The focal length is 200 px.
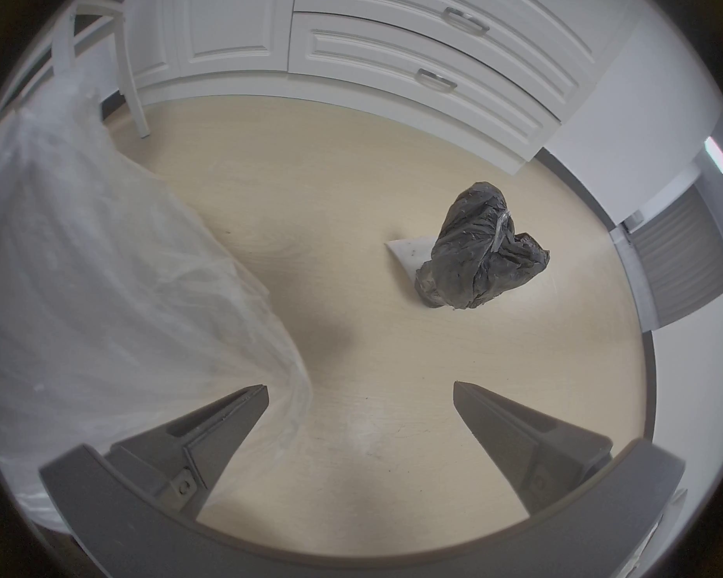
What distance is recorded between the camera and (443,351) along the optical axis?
10.18 inches

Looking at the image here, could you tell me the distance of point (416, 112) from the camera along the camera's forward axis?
463 millimetres

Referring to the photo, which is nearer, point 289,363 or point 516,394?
point 289,363

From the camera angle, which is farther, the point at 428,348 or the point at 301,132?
the point at 301,132

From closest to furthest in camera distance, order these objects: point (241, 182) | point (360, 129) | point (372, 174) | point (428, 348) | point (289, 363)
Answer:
point (289, 363) → point (428, 348) → point (241, 182) → point (372, 174) → point (360, 129)

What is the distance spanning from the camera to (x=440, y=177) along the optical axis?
0.419 metres

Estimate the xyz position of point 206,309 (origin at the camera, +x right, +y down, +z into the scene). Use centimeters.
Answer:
(-18.2, 2.4, 19.9)

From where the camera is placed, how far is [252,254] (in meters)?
0.247

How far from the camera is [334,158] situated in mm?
360

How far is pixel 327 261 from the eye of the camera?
0.881 feet

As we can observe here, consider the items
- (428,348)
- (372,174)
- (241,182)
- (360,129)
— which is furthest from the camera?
(360,129)

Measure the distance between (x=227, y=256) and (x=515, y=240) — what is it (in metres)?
0.318

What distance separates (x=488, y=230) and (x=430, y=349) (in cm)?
16.9

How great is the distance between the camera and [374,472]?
184 mm

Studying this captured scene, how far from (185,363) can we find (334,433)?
0.184 metres

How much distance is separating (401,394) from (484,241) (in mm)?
191

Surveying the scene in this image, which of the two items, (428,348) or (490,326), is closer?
(428,348)

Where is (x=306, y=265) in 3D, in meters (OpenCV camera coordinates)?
(-0.072, -0.031, 0.259)

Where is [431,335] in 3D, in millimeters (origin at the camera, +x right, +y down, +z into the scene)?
(95, 63, 264)

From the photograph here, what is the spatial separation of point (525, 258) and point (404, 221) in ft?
0.753

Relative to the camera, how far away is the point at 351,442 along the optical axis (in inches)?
7.61

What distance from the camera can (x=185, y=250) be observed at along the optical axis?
0.224 meters

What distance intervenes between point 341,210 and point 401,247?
117 mm
